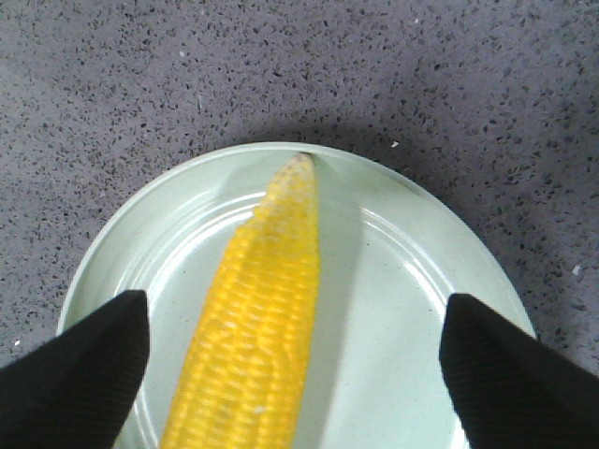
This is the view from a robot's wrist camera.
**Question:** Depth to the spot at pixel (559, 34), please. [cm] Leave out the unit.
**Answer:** 18.2

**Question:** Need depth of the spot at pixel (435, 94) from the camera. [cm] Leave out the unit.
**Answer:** 19.3

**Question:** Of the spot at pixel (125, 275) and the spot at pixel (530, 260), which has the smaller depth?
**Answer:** spot at pixel (530, 260)

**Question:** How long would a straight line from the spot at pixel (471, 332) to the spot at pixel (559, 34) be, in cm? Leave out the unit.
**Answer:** 14.0

